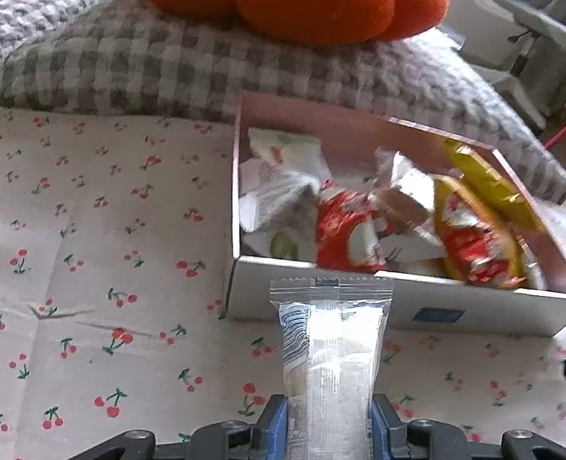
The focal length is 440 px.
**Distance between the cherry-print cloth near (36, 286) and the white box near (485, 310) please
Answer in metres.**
About 0.272 metres apart.

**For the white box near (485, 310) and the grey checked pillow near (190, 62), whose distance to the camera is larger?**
The grey checked pillow is deeper.

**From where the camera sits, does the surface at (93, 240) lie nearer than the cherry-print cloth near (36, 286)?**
No.

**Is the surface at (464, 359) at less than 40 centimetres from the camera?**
Yes.

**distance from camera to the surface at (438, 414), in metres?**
The camera is 0.216 metres from the surface at (438, 414).

